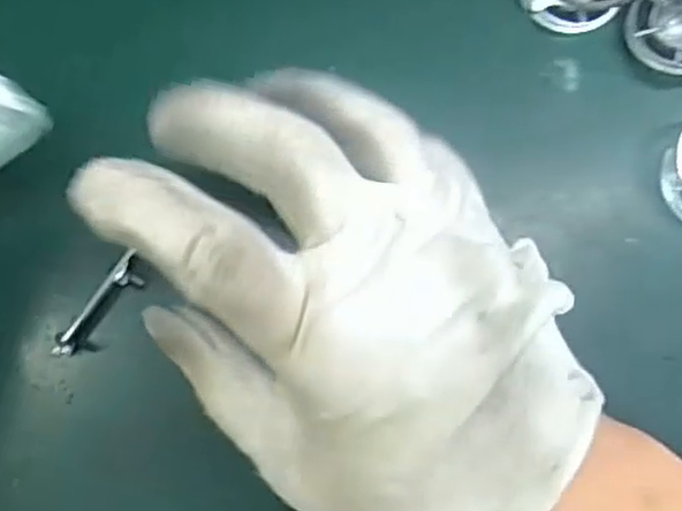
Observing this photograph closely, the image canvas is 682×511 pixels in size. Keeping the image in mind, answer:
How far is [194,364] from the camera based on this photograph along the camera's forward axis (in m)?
0.229

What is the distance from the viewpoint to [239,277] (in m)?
0.185

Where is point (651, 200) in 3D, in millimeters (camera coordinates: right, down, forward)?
(114, -21, 298)

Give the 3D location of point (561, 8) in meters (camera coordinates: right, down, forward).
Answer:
(0.082, -0.092, 0.295)

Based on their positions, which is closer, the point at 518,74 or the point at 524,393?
the point at 524,393

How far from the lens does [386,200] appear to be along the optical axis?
19.8cm

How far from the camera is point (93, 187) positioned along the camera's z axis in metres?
0.195

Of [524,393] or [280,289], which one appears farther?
[524,393]

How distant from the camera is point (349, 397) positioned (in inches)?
7.57

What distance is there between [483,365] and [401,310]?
0.026 metres

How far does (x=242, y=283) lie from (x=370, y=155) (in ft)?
0.154

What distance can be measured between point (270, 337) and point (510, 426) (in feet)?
0.221

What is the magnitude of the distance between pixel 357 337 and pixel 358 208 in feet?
0.102

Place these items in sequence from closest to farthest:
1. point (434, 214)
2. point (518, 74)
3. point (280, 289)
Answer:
point (280, 289) → point (434, 214) → point (518, 74)

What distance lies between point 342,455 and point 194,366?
54 mm

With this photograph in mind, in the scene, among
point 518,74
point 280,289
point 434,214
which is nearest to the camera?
point 280,289

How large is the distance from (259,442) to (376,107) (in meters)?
0.097

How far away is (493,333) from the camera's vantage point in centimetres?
20.7

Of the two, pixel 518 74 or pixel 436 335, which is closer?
pixel 436 335

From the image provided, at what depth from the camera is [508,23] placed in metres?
0.323

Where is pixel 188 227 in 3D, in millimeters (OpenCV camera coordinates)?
(-36, -7, 186)

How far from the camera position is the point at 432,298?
7.81 inches

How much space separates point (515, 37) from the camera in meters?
0.322
